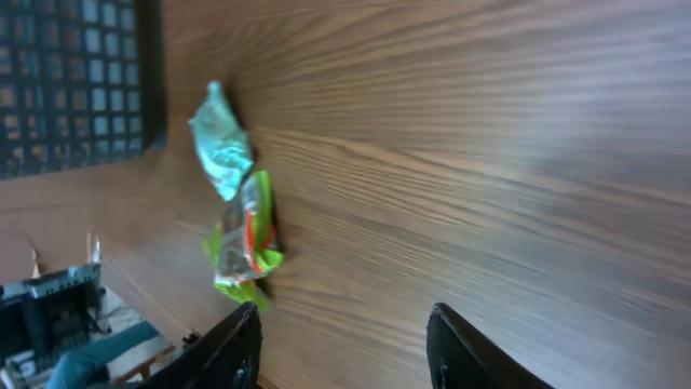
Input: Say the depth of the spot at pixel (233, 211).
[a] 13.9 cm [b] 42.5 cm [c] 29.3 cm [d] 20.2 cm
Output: b
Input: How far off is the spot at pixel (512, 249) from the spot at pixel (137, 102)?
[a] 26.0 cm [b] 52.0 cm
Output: b
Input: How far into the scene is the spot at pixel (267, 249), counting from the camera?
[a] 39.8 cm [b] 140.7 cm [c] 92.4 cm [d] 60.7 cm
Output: a
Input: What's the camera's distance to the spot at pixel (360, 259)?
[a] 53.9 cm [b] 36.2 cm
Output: b
